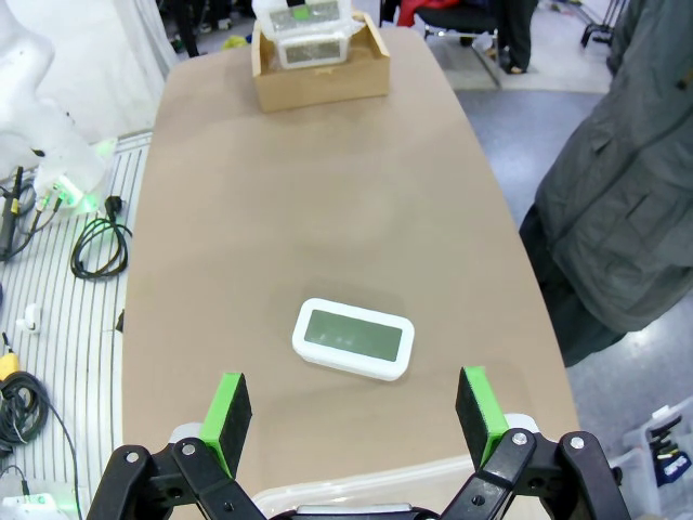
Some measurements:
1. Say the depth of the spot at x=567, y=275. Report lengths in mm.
Roughly 632 mm.
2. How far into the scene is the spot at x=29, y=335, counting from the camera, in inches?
Maybe 25.4 in.
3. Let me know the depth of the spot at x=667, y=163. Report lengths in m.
Estimated at 0.371 m.
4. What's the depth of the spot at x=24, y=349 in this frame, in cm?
The spot at x=24, y=349 sits about 63.0 cm away.
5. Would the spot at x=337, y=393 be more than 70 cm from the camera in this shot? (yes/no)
no
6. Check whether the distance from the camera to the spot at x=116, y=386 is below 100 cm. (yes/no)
yes
